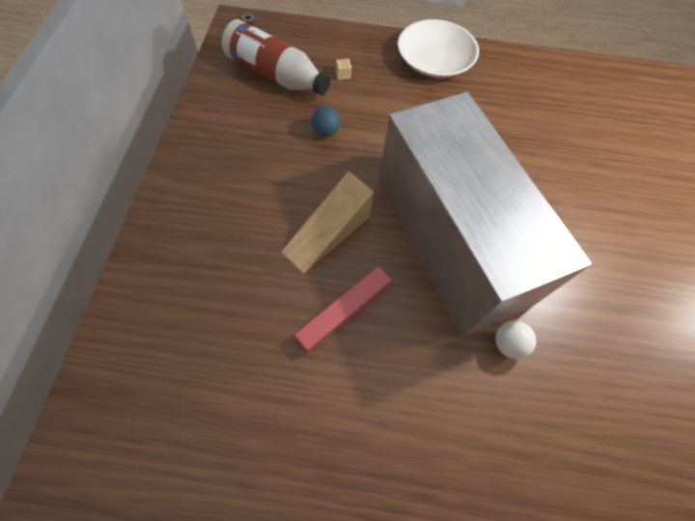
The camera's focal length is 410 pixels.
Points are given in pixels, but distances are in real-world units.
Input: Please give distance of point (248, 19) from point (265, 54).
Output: 14.9 cm
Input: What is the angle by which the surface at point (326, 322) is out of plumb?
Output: 90°
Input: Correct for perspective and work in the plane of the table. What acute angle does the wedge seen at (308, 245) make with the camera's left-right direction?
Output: 45°
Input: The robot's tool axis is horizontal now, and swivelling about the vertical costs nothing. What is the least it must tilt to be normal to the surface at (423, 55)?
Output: 90°
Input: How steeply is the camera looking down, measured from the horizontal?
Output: 65°
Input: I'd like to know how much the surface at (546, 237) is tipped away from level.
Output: 0°
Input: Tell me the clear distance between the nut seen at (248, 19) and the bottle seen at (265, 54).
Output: 4.9 cm
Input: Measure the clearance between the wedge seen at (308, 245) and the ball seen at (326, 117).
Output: 10.1 cm
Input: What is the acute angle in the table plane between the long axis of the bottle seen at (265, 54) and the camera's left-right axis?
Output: 34°
